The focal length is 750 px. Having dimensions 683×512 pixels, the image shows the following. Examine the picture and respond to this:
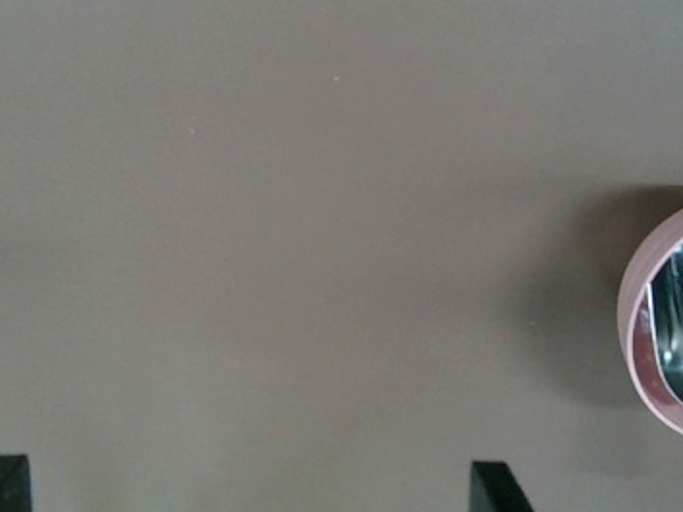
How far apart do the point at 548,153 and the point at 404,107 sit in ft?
0.394

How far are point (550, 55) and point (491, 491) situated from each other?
0.481m

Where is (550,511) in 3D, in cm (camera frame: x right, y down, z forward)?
(19.1, 23.3, 71.0)

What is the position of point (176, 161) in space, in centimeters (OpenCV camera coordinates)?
(-13.0, -7.5, 57.8)

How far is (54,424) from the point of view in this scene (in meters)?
0.661

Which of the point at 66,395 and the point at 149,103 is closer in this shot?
the point at 149,103

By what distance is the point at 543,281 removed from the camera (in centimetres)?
62.6

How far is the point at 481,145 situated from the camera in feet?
1.912

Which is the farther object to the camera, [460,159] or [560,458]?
[560,458]

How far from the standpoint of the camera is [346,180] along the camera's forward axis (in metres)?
0.589

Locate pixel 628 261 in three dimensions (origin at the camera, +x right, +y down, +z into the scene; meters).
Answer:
(0.233, 0.004, 0.622)

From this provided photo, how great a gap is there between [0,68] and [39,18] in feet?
0.164

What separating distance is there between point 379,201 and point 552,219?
14.0 cm

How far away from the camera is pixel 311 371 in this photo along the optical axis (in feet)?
2.132

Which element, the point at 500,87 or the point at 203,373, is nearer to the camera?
the point at 500,87

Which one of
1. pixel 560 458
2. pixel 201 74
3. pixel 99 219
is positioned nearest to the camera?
pixel 201 74

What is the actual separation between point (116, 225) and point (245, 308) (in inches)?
4.96

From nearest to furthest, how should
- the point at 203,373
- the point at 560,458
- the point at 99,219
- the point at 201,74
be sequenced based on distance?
the point at 201,74 < the point at 99,219 < the point at 203,373 < the point at 560,458

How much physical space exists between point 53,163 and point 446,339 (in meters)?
0.353

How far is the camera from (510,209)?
0.602 meters

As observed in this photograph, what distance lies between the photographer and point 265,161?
0.580 meters

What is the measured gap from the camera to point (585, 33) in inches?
21.80

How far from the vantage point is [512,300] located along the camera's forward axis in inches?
24.85
